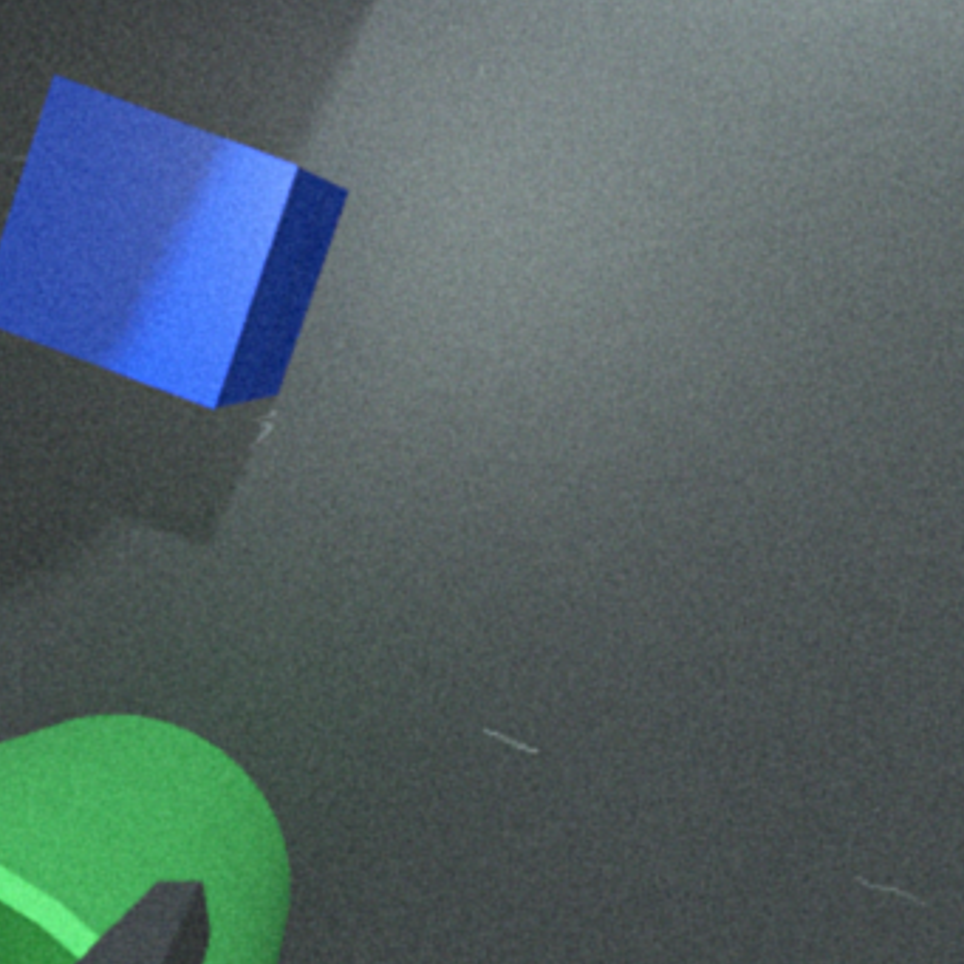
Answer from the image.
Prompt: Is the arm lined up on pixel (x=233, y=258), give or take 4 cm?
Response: no

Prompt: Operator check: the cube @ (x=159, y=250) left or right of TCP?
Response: left

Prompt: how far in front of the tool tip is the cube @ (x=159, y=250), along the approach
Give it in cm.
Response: 7.3 cm

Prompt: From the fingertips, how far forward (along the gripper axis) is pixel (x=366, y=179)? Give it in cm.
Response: 10.7 cm

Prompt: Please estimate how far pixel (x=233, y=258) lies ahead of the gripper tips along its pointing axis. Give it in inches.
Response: 2.8 in

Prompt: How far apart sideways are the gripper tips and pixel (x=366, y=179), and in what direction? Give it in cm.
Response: 3.3 cm to the left

